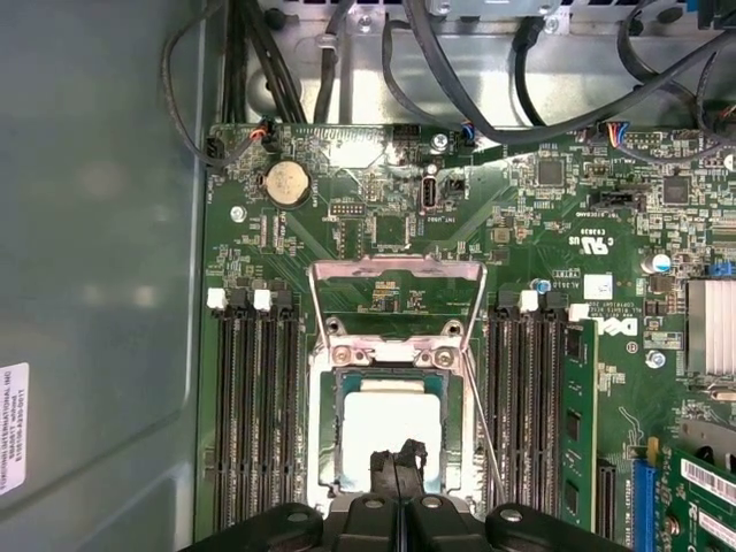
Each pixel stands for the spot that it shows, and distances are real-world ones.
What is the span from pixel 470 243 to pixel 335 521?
0.467 feet

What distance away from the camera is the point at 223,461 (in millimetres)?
210

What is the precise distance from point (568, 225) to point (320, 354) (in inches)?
5.12

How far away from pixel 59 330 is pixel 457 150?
173 mm

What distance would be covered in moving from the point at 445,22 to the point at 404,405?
0.628ft

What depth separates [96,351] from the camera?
139 mm

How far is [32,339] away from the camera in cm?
11.3

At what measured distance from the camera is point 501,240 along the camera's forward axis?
21.1cm

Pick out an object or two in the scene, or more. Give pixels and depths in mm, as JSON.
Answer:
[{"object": "cpu", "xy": [389, 419], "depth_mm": 203}, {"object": "motherboard socket", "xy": [326, 452], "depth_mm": 210}]

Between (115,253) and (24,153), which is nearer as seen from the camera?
(24,153)

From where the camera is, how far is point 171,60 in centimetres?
18.3

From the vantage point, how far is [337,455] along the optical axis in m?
0.21

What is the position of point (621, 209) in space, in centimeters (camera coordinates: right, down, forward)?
(11.9, -3.4, 21.1)

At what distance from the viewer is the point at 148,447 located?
0.17 meters

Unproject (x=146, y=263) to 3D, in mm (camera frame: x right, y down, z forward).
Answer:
(-82, -7, 169)

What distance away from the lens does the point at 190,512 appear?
0.695 ft

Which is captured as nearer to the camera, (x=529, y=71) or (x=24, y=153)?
(x=24, y=153)

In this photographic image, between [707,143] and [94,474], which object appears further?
[707,143]
